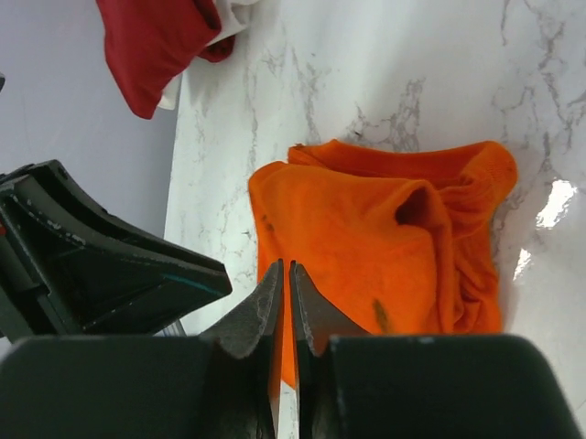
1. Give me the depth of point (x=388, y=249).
Close to 17.8 centimetres.
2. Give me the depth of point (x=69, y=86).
Close to 53.1 centimetres.
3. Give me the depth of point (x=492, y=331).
Close to 16.9 centimetres.
